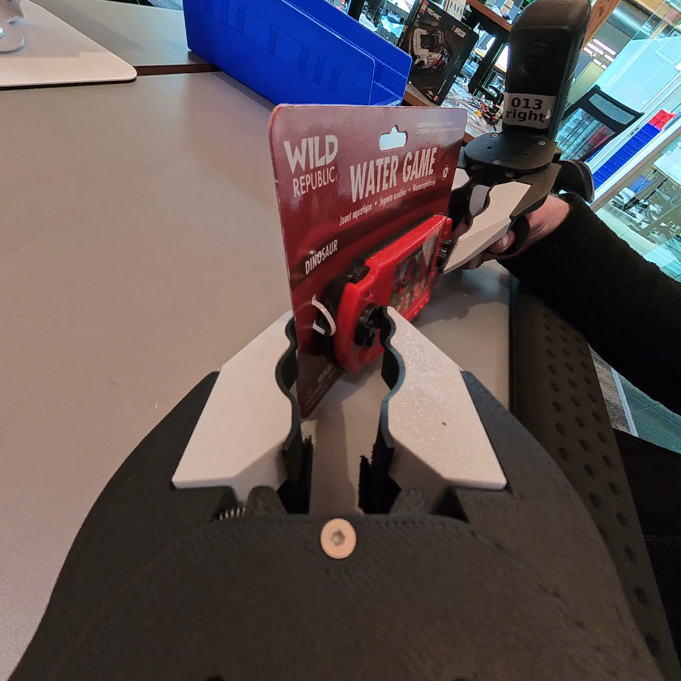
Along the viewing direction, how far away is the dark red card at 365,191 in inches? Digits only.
5.2
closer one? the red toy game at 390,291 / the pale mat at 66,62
red toy game
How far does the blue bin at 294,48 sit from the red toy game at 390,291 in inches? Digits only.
16.0
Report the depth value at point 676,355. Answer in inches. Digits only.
11.7
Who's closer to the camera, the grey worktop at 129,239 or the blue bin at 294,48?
grey worktop
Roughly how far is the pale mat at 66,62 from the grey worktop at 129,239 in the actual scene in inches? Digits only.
9.7
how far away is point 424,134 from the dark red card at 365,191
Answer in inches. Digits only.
2.8
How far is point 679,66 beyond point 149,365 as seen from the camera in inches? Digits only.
126.6
